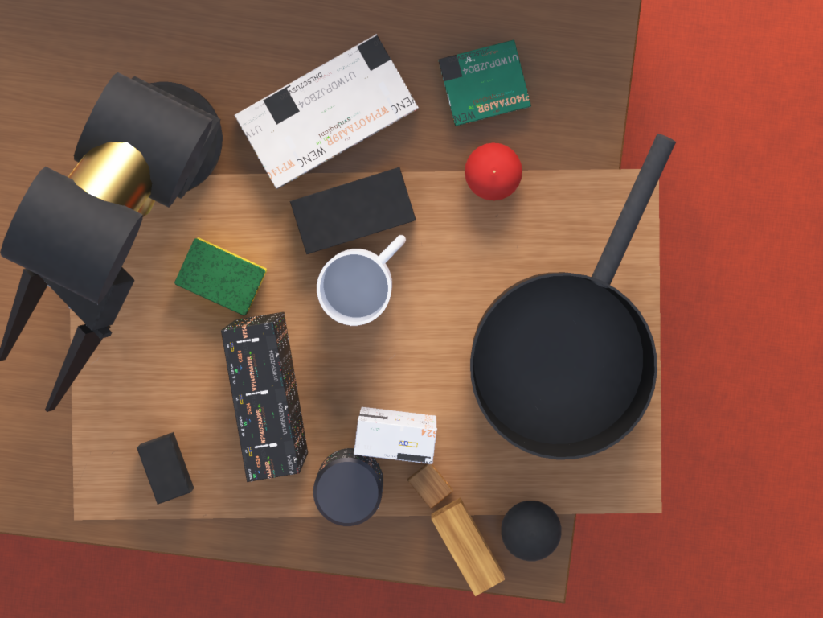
Is the box @ column 395, row 435 more than 2 meters from where the picture was taken? Return a boolean.

True

Say how far the block @ column 430, row 484 is from the box @ column 395, row 435.

Between the block @ column 430, row 484 and the box @ column 395, row 435, the distance is 0.16 meters.

Depth of the can @ column 348, row 488 from the viewer?

The can @ column 348, row 488 sits 2.84 meters from the camera.

For point column 274, row 442 and point column 673, row 402, whose distance to the camera is larger?

Checking point column 274, row 442 against point column 673, row 402, the farther from the camera turns out to be point column 673, row 402.

How far away does the ball @ column 531, row 530 sit from the point where this was shot?

The ball @ column 531, row 530 has a depth from the camera of 2.88 meters.

Say the depth of point column 549, row 430.

Seen from the camera, point column 549, row 430 lies at a depth of 2.94 meters.

what depth is the block @ column 430, row 484 at

By my estimate, the block @ column 430, row 484 is 2.93 meters from the camera.

